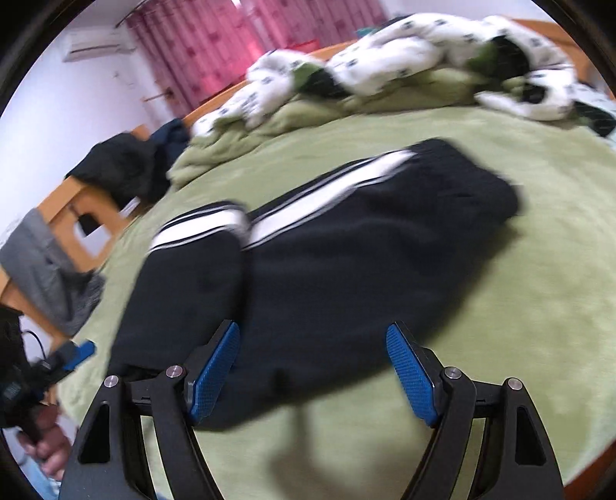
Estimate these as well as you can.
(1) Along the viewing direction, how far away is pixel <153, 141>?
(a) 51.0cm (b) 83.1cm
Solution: b
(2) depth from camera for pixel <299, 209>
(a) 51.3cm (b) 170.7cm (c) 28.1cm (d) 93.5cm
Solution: c
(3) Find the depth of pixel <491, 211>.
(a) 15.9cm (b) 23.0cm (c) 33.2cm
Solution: a
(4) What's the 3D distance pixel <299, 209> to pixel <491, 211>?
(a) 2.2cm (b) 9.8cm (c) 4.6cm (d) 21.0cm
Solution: d
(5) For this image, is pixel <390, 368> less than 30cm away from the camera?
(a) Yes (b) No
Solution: a
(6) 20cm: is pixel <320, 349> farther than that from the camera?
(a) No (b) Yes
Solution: a
